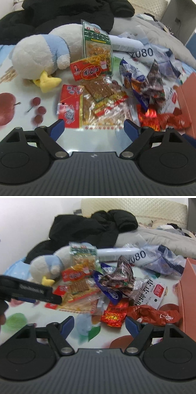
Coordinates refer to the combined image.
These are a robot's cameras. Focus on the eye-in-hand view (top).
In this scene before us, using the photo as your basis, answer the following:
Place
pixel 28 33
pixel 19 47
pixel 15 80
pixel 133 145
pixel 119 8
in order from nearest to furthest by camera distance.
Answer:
pixel 133 145, pixel 19 47, pixel 15 80, pixel 28 33, pixel 119 8

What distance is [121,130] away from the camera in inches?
9.11

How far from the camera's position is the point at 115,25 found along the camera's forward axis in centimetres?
46.1

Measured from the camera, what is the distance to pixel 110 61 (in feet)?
1.000

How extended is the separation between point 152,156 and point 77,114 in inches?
7.41

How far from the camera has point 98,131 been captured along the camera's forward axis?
21.9 centimetres

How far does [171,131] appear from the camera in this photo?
8.2cm

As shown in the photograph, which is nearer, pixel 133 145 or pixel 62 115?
pixel 133 145

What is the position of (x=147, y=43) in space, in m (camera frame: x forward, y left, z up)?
(0.449, -0.235, 0.256)

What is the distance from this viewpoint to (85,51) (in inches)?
9.90

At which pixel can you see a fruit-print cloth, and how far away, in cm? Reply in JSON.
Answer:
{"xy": [12, 84], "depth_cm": 21.8}

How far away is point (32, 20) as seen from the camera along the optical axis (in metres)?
0.324

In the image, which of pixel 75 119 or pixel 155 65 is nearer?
pixel 75 119

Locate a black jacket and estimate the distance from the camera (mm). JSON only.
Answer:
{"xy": [64, 13], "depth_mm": 349}

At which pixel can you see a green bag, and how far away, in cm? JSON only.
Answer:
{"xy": [97, 45], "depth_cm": 26.7}

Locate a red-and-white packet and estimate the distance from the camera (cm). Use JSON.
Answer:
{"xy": [69, 108], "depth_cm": 23.0}

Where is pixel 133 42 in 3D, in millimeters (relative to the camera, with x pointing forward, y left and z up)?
(397, -145, 221)

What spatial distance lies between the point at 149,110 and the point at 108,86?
12.7 cm

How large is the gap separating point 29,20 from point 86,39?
0.325 m

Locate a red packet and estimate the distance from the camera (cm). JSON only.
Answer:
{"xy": [87, 69], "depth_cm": 25.8}

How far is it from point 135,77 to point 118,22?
0.366 m

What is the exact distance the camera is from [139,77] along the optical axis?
290 mm
